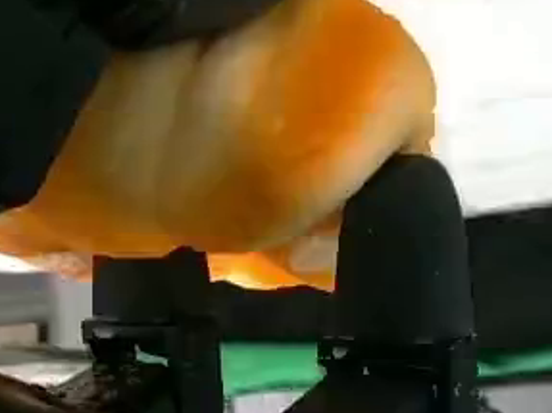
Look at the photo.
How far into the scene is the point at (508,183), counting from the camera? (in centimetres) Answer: Maybe 42.0 cm.
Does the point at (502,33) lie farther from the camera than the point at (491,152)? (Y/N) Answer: N
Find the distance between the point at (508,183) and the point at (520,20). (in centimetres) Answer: roughly 21.1 cm
